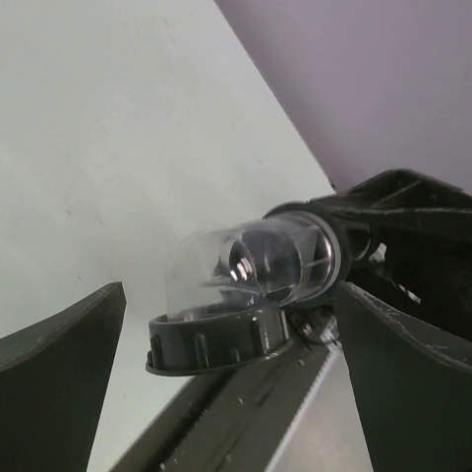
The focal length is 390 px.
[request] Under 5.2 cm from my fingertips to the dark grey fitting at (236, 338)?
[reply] yes
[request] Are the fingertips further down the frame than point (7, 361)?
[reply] no
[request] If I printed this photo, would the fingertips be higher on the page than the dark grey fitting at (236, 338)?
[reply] yes
